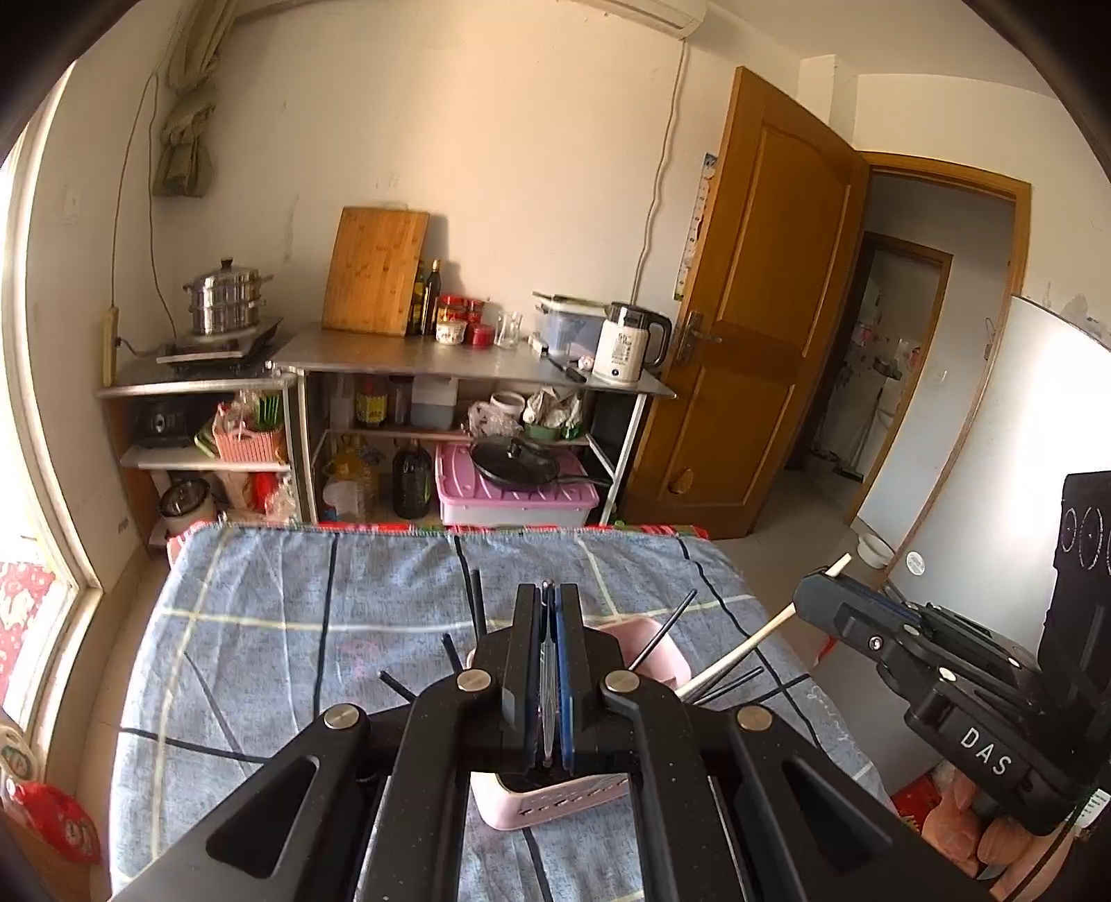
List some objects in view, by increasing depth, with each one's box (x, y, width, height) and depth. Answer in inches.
- pink storage box: [471, 616, 221, 215], 9.3 in
- pink plastic basket: [213, 424, 72, 39], 39.3 in
- white electric kettle: [593, 303, 79, 82], 46.3 in
- wooden cutting board: [321, 207, 108, 128], 47.0 in
- dark glass bottle: [421, 259, 20, 77], 52.0 in
- pink storage box: [435, 443, 164, 85], 52.4 in
- wooden door: [621, 68, 247, 470], 52.6 in
- clear plastic container: [537, 301, 68, 56], 53.4 in
- dark glass bottle: [406, 261, 20, 75], 53.5 in
- black frying pan: [470, 436, 140, 56], 54.4 in
- clear plastic container: [387, 376, 26, 50], 55.4 in
- clear plastic container: [410, 375, 48, 56], 56.7 in
- dark glass bottle: [392, 440, 41, 80], 62.0 in
- white bowl: [858, 534, 36, 36], 80.3 in

